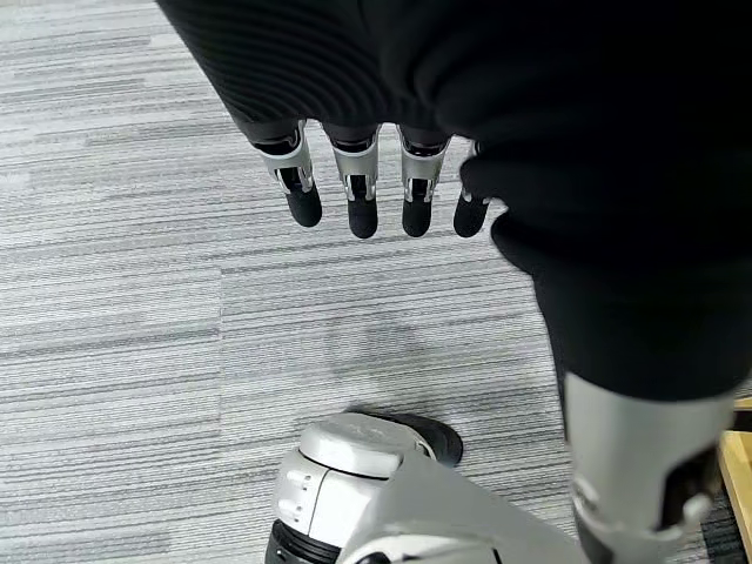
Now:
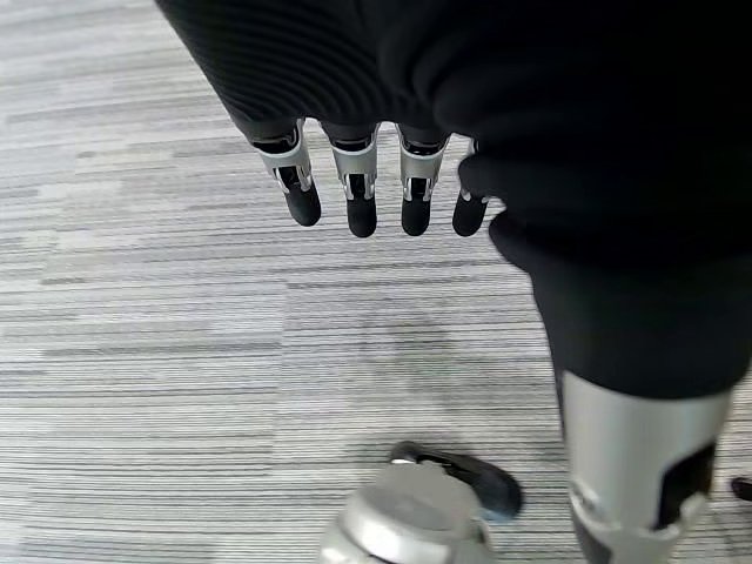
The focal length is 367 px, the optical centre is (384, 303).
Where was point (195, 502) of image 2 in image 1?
[143, 494]
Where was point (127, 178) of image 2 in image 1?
[36, 169]
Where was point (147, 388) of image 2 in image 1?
[78, 387]
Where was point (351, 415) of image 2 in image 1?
[297, 390]
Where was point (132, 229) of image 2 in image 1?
[45, 223]
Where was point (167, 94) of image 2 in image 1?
[74, 79]
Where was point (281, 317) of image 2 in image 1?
[218, 303]
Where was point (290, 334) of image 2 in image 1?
[230, 318]
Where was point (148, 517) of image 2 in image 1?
[94, 515]
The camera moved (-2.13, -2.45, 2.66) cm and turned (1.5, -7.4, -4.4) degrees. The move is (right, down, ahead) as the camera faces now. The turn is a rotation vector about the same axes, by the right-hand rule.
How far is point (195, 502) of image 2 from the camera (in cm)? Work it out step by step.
Same point in image 1: (143, 494)
Lens distortion: small
With the camera's turn undone = (143, 494) rotated by (-1.5, 7.4, 4.4) degrees = (190, 475)
Disparity in y = 475 - 502 = -27 px
Pixels from centre = 475 - 303 = 172 px
Depth = (focal length * move down - pixels from centre * move ahead) / disparity = (367 * (-2.45) - 172 * 2.66) / (-27) = (-899.15 - 457.52) / (-27) = -1356.67 / (-27) = 50.2 cm
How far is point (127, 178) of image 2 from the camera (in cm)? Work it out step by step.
Same point in image 1: (36, 169)
Lens distortion: small
With the camera's turn undone = (36, 169) rotated by (-1.5, 7.4, 4.4) degrees = (128, 171)
Disparity in y = 171 - 178 = -7 px, too small to triangulate
Depth: about 67.1 cm
